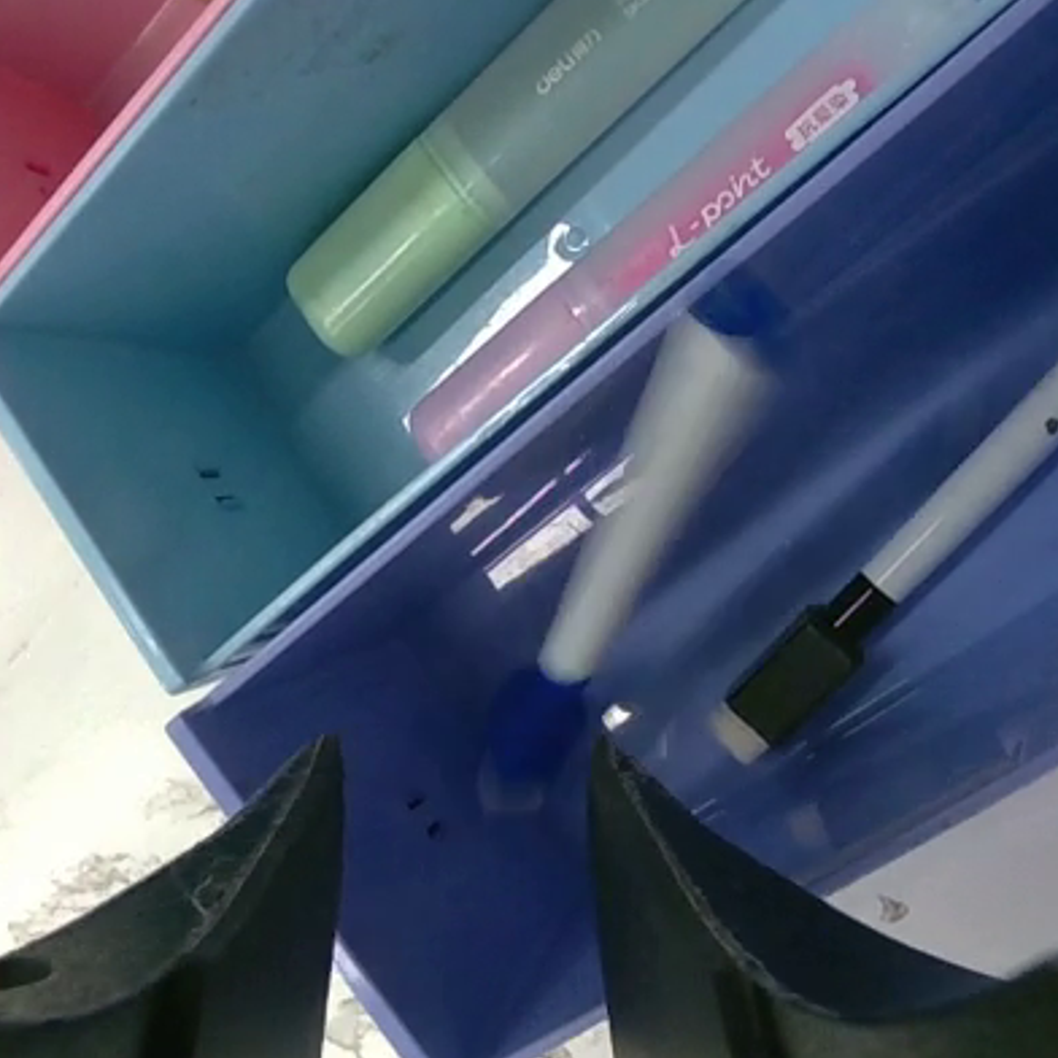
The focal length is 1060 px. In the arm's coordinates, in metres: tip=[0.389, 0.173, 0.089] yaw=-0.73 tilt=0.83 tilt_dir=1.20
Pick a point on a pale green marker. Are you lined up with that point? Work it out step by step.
Pale green marker: at (611, 33)
Where the gripper would land if lowered vertically: (588, 698)
Gap right in the picture ≈ 0.007 m
Gap up in the picture ≈ 0.121 m
Picture right, in the arm's axes = (cos(yaw), sin(yaw)) = (cos(-0.73), sin(-0.73)) = (0.745, -0.667)
Picture up, in the arm's axes = (-sin(yaw), cos(yaw)) = (0.667, 0.745)
Move = gap right · picture right + gap up · picture up = 0.007 · (0.745, -0.667) + 0.121 · (0.667, 0.745) = (0.086, 0.085) m
Target = tip + move = (0.389, 0.173) + (0.086, 0.085) = (0.475, 0.258) m
Distance to move = √(0.086² + 0.085²) = 0.121 m
Lined up (within 0.02 m)? 0.121 ≥ 0.02, so no
